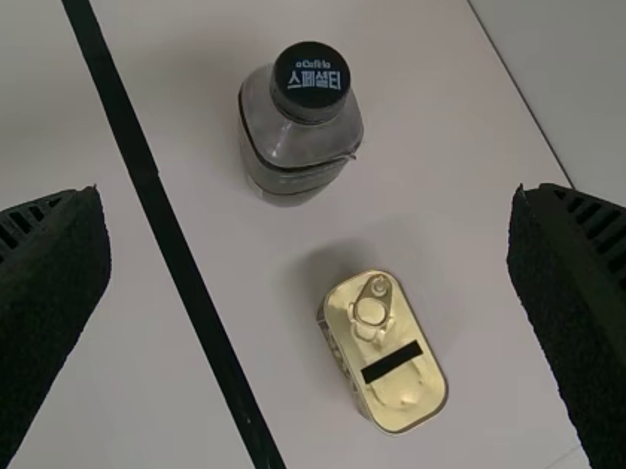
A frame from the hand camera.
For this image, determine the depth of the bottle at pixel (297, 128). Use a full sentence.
The bottle at pixel (297, 128) sits 0.307 m from the camera.
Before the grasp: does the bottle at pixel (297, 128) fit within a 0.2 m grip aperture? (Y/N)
Y.
